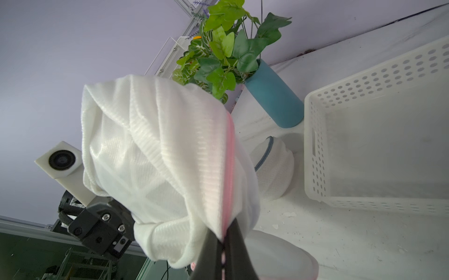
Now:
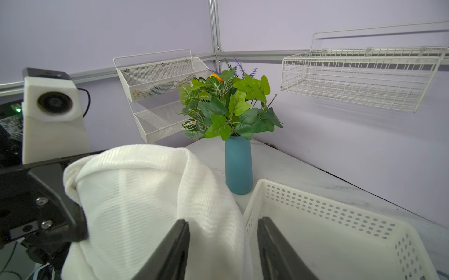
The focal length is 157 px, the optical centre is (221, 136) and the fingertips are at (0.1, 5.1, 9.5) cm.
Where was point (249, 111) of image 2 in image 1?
[237, 41]
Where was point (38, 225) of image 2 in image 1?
[121, 233]
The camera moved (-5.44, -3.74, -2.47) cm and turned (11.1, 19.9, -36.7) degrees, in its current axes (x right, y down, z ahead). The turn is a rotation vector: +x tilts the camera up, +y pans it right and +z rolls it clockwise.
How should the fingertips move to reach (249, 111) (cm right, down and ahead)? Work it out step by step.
Match in image 1: (237, 41)
Lens distortion: small, but non-square pixels can throw off triangulation
Depth ~ 32.8 cm
Right of the camera ~ 5.8 cm
Down from the camera ~ -4.8 cm
Offset = (right, down, depth) - fingertips = (5.8, -4.8, 32.8) - (0.1, 5.1, 9.5) = (5.7, -9.9, 23.3) cm
Is that point where the fingertips would close? no
